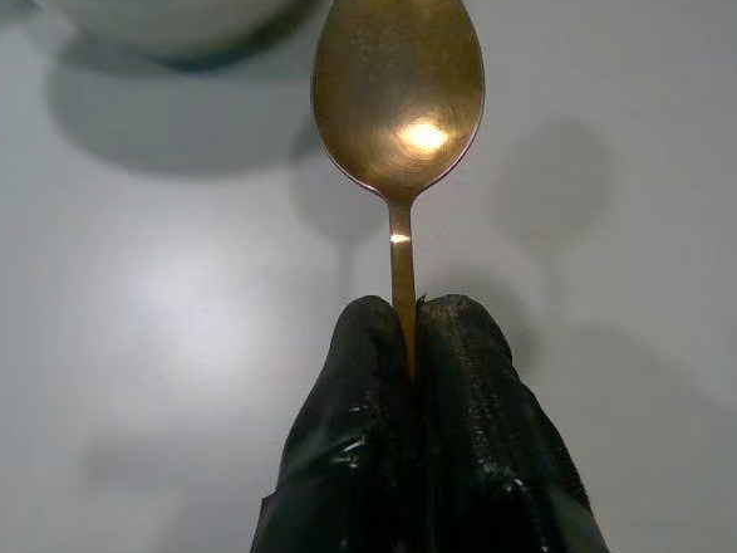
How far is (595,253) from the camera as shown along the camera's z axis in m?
0.174

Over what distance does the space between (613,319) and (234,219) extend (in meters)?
0.134

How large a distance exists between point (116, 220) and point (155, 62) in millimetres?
81

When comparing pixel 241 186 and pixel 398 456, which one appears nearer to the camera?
pixel 398 456

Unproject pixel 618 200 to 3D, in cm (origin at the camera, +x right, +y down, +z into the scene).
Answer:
(9.1, -2.8, 18.4)

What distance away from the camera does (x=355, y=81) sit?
119 mm

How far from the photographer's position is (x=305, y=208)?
18.2 cm

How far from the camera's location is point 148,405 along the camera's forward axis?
152 mm

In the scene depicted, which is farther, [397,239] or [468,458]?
[397,239]

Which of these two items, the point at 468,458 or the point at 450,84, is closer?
the point at 468,458

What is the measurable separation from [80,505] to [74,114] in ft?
0.501

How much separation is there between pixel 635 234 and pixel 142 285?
172mm

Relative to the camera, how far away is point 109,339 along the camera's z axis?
6.41 inches

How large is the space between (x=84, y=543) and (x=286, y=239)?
0.346 ft

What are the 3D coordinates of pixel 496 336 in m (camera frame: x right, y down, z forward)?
(0.021, 0.010, 0.084)

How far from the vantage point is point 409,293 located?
0.104 meters

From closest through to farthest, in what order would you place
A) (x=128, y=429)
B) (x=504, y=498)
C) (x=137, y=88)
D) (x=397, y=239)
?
1. (x=504, y=498)
2. (x=397, y=239)
3. (x=128, y=429)
4. (x=137, y=88)

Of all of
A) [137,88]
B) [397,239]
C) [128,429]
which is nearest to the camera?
[397,239]

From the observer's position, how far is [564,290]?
169 mm

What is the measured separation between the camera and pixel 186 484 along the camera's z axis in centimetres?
14.0

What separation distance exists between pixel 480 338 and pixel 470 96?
0.066m

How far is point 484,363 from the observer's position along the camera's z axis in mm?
73

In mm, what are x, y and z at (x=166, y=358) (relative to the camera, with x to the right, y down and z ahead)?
(-63, 26, 159)
